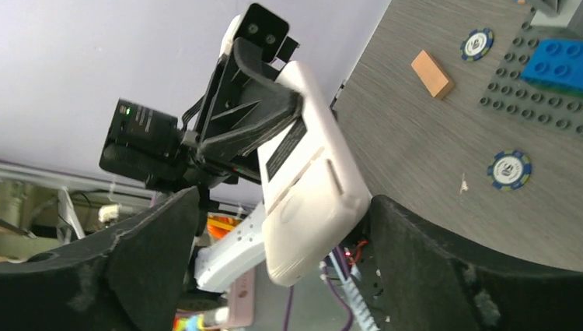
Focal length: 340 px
1. Give an estimate of the distance between the blue brick at (568, 66) and the wider white remote at (307, 167). Give it in mm.
roughly 240 mm
2. Can you measure pixel (175, 278) to pixel (40, 192), in mm?
It's about 695 mm.
3. Please verify whether the lens is less than 260 mm from the wider white remote at (307, 167).
yes
4. Judge whether the blue brick at (568, 66) lies more than 130 mm away from the camera.
yes
5. Estimate the camera's range to pixel (490, 22). Give it in mm.
Around 379 mm.
6. Find out if pixel (497, 119) is farther than 560 mm from the camera
no
